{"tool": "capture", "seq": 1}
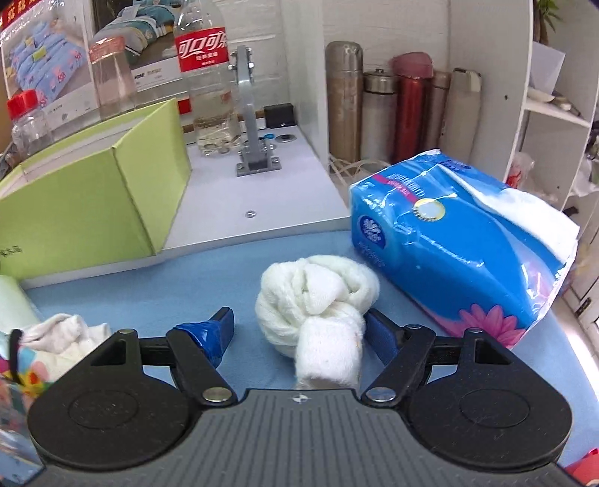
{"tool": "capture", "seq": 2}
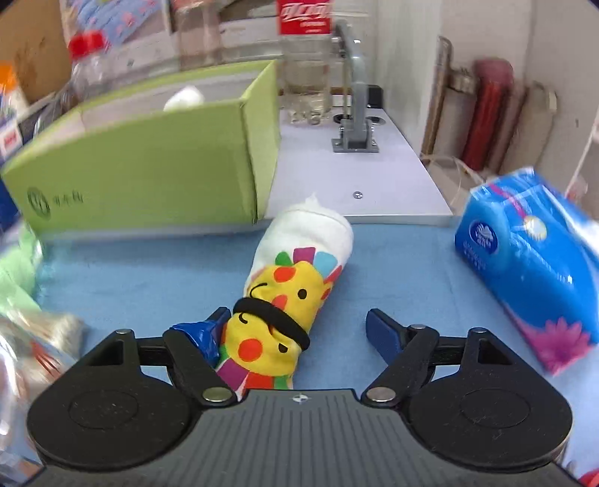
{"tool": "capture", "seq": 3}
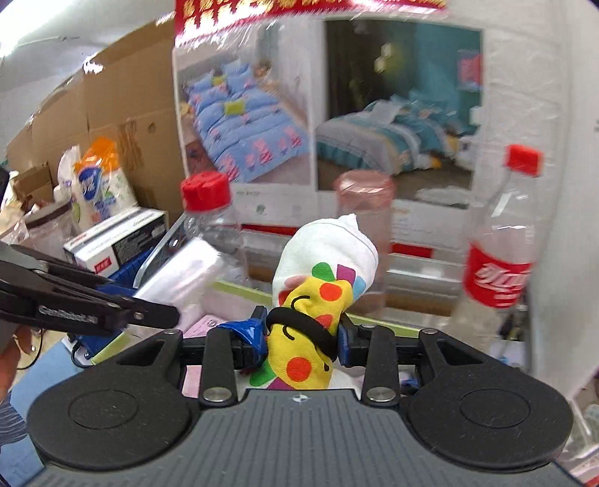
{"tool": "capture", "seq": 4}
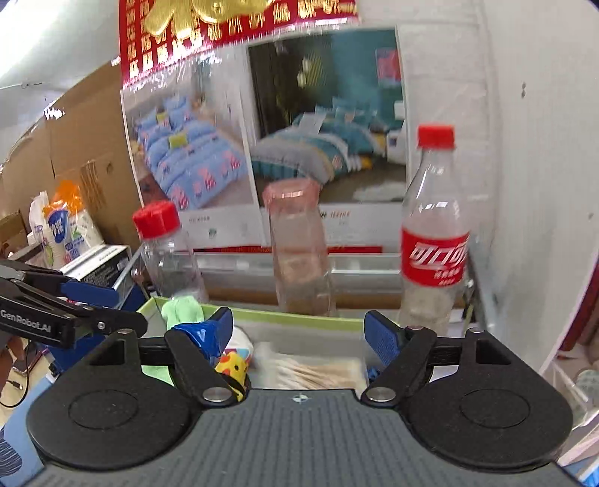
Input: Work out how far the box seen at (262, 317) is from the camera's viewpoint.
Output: ~24.9 cm
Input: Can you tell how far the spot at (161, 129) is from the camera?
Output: ~33.3 cm
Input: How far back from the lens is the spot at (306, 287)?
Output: ~26.1 cm
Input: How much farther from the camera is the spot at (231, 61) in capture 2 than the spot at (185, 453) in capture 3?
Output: 25.6 cm
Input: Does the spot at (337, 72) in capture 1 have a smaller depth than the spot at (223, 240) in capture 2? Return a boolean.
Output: False
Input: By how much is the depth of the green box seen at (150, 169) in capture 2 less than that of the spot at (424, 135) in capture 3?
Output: 11.2 cm
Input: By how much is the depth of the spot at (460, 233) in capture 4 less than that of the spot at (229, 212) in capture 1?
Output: 3.8 cm
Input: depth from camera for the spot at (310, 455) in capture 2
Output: ~3.9 cm
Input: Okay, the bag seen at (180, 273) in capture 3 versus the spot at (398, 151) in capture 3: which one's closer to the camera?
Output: The bag seen at (180, 273) in capture 3
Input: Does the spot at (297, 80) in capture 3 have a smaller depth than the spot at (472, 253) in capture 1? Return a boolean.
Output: False
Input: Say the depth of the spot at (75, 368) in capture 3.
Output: ~26.4 cm
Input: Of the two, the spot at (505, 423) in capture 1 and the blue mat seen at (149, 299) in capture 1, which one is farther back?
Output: The blue mat seen at (149, 299) in capture 1
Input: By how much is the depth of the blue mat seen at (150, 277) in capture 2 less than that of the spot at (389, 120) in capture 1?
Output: 25.4 cm
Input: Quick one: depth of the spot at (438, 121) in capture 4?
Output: ~27.4 cm
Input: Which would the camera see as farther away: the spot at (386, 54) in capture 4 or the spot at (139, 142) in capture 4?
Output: The spot at (139, 142) in capture 4
